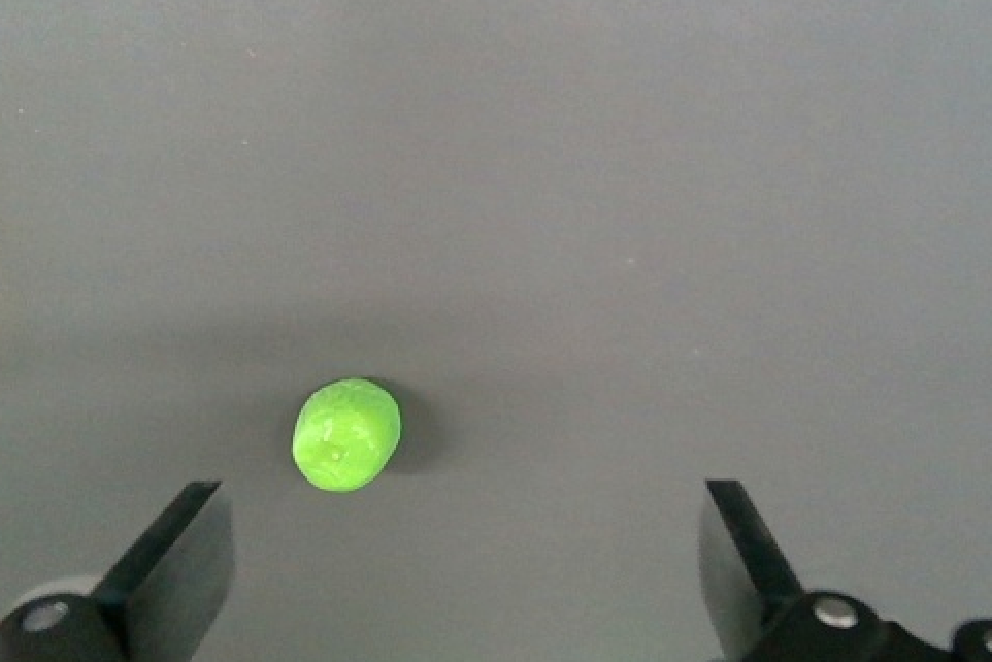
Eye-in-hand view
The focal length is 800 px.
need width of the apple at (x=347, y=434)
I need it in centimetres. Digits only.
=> 7.7
